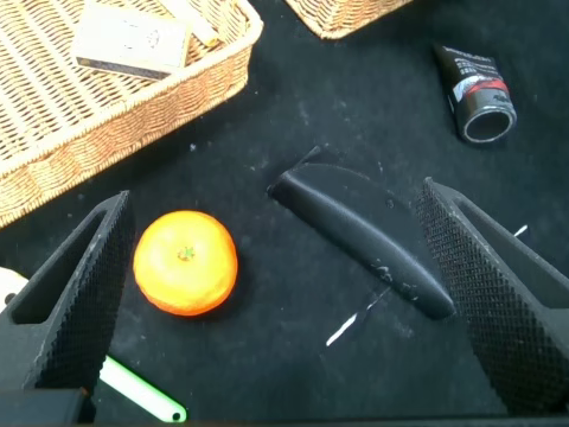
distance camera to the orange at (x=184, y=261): 25 cm
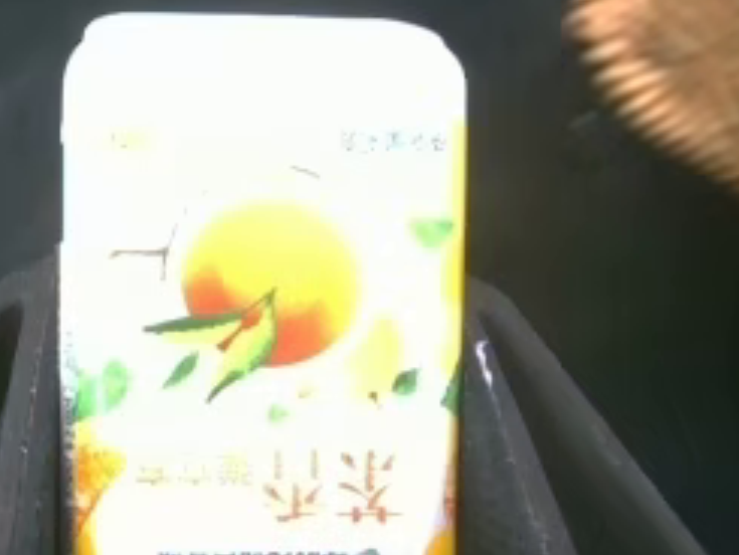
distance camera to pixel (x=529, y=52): 18 cm
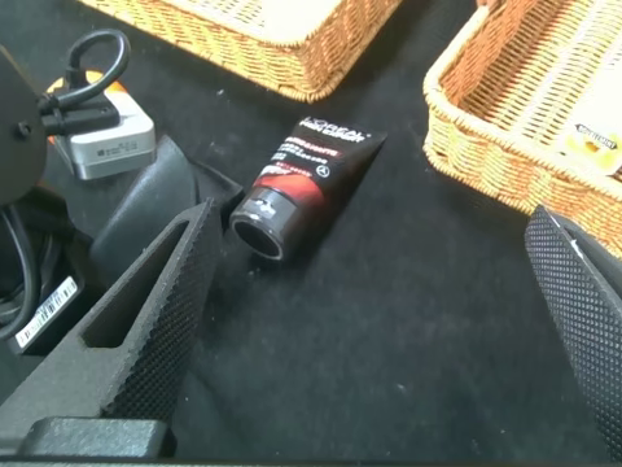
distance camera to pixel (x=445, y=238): 29 cm
